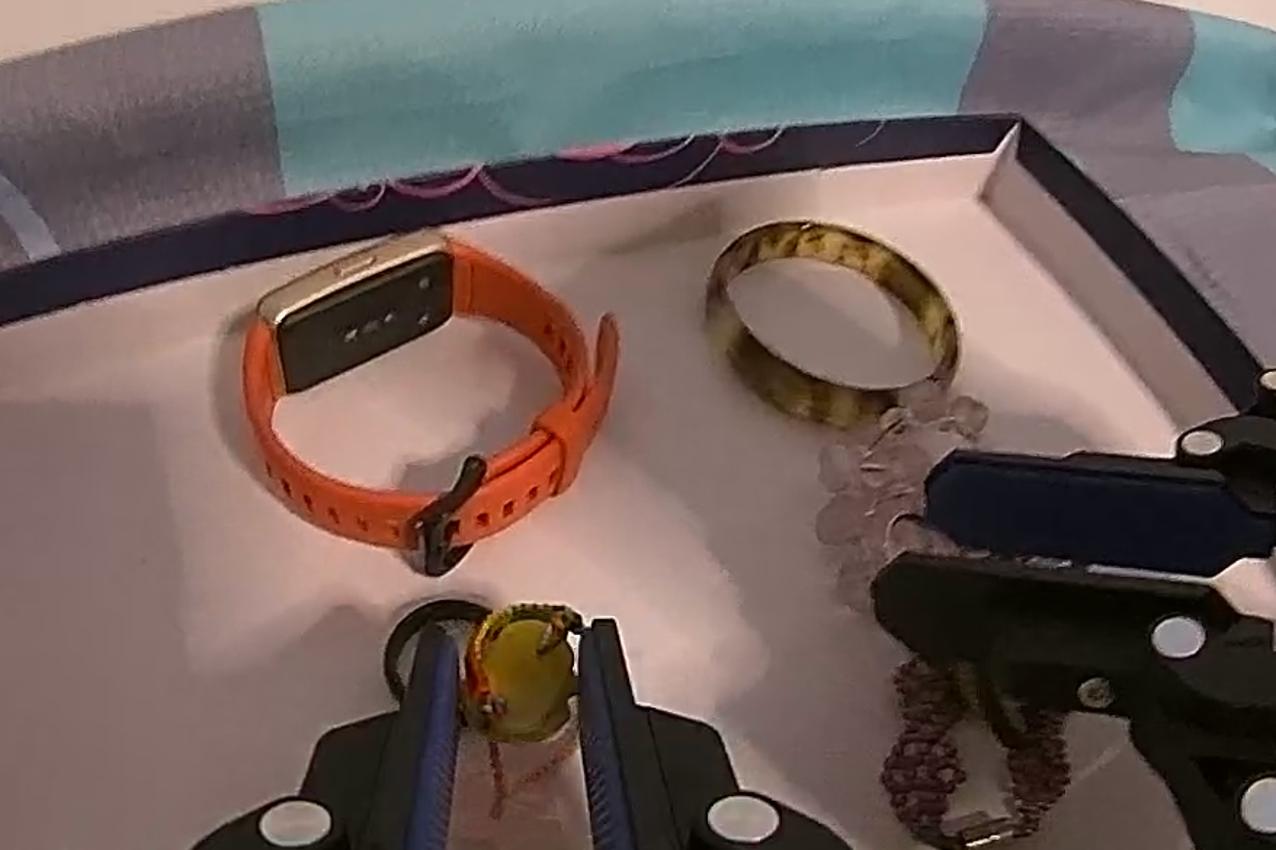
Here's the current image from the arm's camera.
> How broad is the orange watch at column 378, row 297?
6.7 cm.
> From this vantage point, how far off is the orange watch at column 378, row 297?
17.4 cm.
